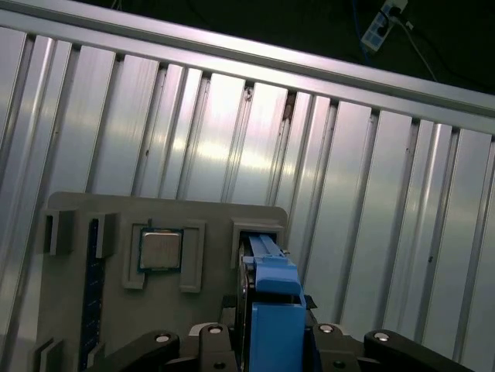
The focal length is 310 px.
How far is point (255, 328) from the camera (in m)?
0.117
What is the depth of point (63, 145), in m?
0.273
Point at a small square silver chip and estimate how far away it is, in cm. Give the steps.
Location: (160, 244)
Endpoints: (159, 269), (161, 230)
Span in pixels = √((161 − 159)² + (269 − 230)²) = 39 px
Real span ≈ 3.2 cm
Distance from the camera = focal length × real span / span in pixels = 310 × 3.2 / 39 = 25.4 cm
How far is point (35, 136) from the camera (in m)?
0.271
